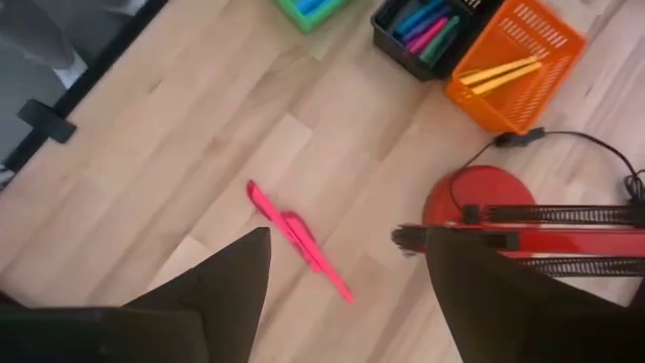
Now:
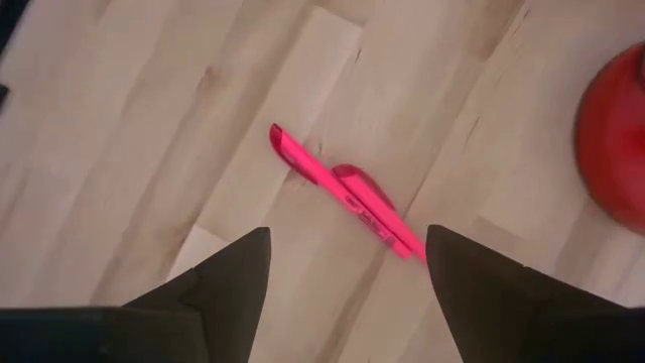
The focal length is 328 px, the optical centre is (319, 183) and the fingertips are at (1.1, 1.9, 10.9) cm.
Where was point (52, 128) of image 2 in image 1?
[102, 156]
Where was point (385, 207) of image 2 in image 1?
[310, 240]
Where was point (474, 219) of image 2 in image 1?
[361, 255]
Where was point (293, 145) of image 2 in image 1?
[260, 194]
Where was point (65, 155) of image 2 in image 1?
[107, 176]
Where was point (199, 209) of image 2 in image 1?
[192, 225]
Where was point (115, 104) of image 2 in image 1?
[148, 148]
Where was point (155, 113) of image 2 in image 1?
[174, 159]
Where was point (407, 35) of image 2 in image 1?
[338, 140]
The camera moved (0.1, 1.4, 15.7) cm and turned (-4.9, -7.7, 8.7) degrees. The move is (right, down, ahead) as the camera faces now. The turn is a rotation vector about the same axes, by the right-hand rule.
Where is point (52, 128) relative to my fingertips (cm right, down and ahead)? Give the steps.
Match in image 1: (102, 156)
Lens distortion: small
With the camera's turn undone = (102, 156) rotated by (4.9, 7.7, -8.7) degrees = (156, 158)
Disparity in x = 156 - 52 = 104 px
Pixels from centre = 156 - 319 = -163 px
Depth = (focal length * move right - pixels from centre * move ahead) / disparity = (328 * 0.1 - (-163) * 15.7) / 104 = (32.8 - (-2559.1)) / 104 = 2591.9 / 104 = 24.9 cm
Right of the camera ≈ -20.5 cm
Down from the camera ≈ -4.2 cm
Offset = (right, down, depth) - fingertips = (-20.5, -4.2, 24.9) - (1.1, 1.9, 10.9) = (-21.6, -6.1, 14.0) cm
Would the fingertips close on that exact spot? no
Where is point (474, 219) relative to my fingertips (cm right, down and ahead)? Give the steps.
Match in image 1: (361, 255)
Lens distortion: small
With the camera's turn undone = (361, 255) rotated by (4.9, 7.7, -8.7) degrees = (414, 217)
Disparity in x = 414 - 474 = -60 px
Pixels from centre = 414 - 319 = 95 px
Depth = (focal length * move right - pixels from centre * move ahead) / disparity = (328 * 0.1 - 95 * 15.7) / (-60) = (32.8 - 1491.5) / (-60) = -1458.7 / (-60) = 24.3 cm
Right of the camera = (x - centre x) * depth / focal length = (474 - 319) * 24.3 / 328 = 11.5 cm
Down from the camera = (y - centre y) * depth / focal length = (219 - 183) * 24.3 / 328 = 2.7 cm
Offset = (right, down, depth) - fingertips = (11.5, 2.7, 24.3) - (1.1, 1.9, 10.9) = (10.4, 0.8, 13.4) cm
Would the fingertips close on that exact spot? no
